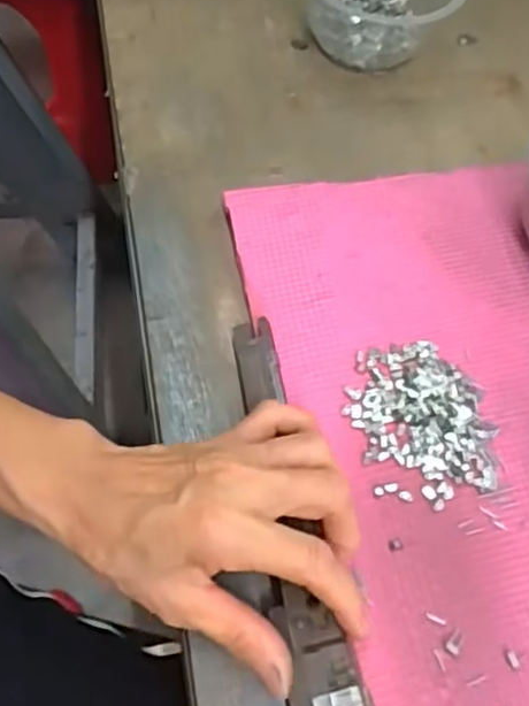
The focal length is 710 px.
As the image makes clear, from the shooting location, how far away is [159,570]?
302mm

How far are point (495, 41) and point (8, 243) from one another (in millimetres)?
840

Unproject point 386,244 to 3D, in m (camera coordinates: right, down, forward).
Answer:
(0.071, -0.064, 0.414)

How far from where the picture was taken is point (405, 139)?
460 mm

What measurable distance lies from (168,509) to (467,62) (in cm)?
37.6

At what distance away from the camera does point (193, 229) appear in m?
0.42

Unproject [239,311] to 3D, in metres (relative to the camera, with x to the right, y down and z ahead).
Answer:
(-0.014, -0.024, 0.397)

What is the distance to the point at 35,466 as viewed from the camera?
0.32 meters

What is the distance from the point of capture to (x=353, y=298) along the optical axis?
0.40 meters

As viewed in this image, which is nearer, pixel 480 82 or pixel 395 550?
pixel 395 550

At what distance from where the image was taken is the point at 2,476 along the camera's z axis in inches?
12.44

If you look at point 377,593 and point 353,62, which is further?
point 353,62

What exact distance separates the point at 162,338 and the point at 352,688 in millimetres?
187

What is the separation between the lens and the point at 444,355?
0.39 m

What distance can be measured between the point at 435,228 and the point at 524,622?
0.21m

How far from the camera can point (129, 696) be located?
1.486 ft

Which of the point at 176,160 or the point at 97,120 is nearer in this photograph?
the point at 176,160

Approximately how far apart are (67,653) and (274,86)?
389 millimetres

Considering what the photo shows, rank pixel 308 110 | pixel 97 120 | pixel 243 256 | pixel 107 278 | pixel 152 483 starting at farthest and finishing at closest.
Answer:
pixel 97 120, pixel 107 278, pixel 308 110, pixel 243 256, pixel 152 483

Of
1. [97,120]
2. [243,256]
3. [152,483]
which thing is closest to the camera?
[152,483]

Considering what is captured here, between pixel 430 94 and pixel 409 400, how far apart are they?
0.23 meters

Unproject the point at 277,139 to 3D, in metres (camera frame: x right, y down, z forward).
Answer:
(0.009, -0.139, 0.451)

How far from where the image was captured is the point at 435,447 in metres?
0.37
